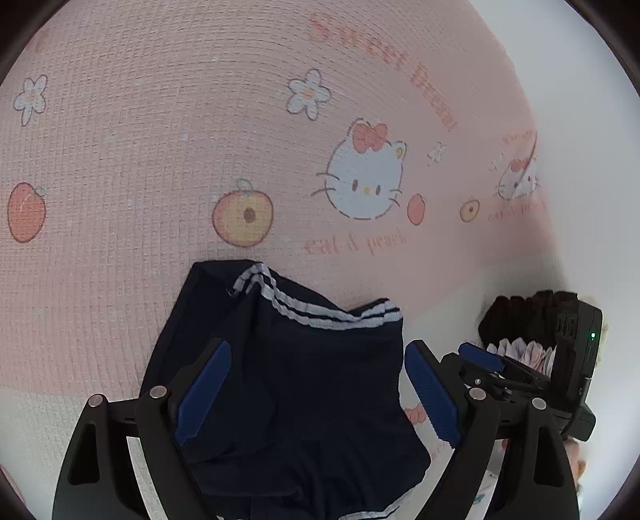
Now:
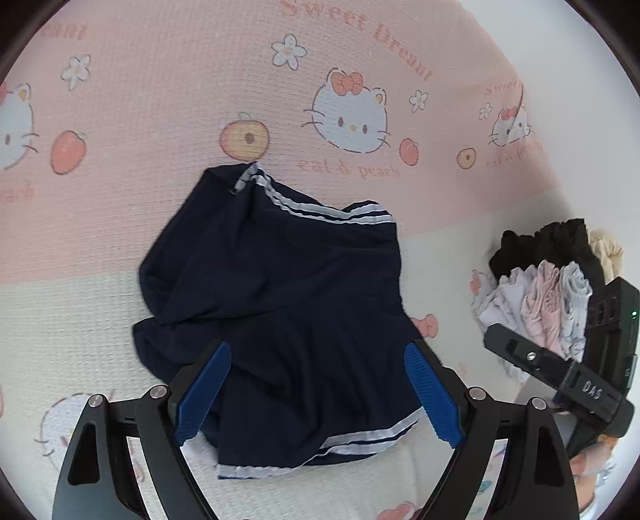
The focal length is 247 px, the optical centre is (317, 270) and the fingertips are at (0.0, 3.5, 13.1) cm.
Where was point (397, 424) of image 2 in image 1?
[388, 507]
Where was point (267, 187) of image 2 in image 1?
[273, 296]
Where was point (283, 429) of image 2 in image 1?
out of view
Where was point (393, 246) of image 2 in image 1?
[398, 345]
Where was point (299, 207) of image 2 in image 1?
[305, 309]
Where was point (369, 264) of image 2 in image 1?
[375, 374]
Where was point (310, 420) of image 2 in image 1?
[320, 515]
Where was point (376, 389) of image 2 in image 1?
[373, 483]
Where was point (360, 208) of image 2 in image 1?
[371, 309]
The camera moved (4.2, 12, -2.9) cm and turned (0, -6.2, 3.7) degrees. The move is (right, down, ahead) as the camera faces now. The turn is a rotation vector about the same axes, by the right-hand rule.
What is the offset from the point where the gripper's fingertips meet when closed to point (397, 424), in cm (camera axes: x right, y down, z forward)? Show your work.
Match in image 1: (388, 507)
Lens distortion: too large to triangulate
Depth: about 19.6 cm
Right of the camera: about 7.8 cm
Down from the camera: about 14.9 cm
Offset = (right, down, depth) - fingertips = (7.8, 14.9, 19.6) - (0.0, 3.5, 13.1) = (7.8, 11.4, 6.5) cm
Would closing now pinch that exact spot? no
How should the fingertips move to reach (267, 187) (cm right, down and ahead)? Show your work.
Match in image 1: (273, 296)
Lens distortion: small
Without the rotation = (273, 296) rotated by (0, 6.2, -3.7) degrees = (302, 298)
Parallax in y = 298 - 187 = 111 px
Pixels from centre = 298 - 270 = 28 px
Depth = (focal length * move down - pixels from centre * move ahead) / parallax = (247 * 12 - 28 * (-2.9)) / 111 = (2964 - (-81.2)) / 111 = 3045.2 / 111 = 27.4 cm
Right of the camera: about -5.9 cm
Down from the camera: about -9.8 cm
Offset = (right, down, depth) - fingertips = (-5.9, -9.8, 27.4) - (0.0, 3.5, 13.1) = (-5.9, -13.3, 14.3) cm
Would closing now pinch that exact spot? no
